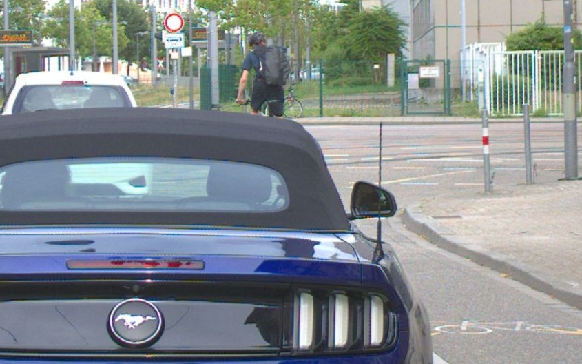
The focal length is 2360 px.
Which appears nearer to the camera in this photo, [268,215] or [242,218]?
[242,218]

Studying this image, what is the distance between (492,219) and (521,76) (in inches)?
1922

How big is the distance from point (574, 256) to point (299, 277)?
12195mm

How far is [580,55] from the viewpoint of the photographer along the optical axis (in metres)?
74.1

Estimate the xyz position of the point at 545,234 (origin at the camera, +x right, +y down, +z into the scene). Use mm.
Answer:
(2297, 464, 21444)

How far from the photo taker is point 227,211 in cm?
720

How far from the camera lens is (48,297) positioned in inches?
260

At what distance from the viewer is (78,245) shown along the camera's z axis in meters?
7.04

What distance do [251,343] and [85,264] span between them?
0.54 meters

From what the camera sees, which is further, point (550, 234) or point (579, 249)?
point (550, 234)

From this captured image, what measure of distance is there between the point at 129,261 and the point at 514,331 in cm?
775

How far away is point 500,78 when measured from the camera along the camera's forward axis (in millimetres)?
71144

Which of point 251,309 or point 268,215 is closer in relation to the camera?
point 251,309

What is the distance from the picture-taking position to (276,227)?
23.8 ft

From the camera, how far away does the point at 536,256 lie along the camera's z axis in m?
19.1

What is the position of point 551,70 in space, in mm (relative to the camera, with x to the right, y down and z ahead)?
(8151, -3469, 74331)

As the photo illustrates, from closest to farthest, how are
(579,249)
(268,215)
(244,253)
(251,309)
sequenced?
(251,309)
(244,253)
(268,215)
(579,249)

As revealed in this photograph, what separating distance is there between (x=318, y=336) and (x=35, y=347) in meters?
0.80

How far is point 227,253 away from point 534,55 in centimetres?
6811

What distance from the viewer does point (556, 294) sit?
55.8ft

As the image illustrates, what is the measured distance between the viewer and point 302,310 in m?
6.66

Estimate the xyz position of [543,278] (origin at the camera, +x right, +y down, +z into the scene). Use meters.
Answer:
(1.88, 0.71, 17.72)

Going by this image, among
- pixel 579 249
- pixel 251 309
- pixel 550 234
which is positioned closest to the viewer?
pixel 251 309
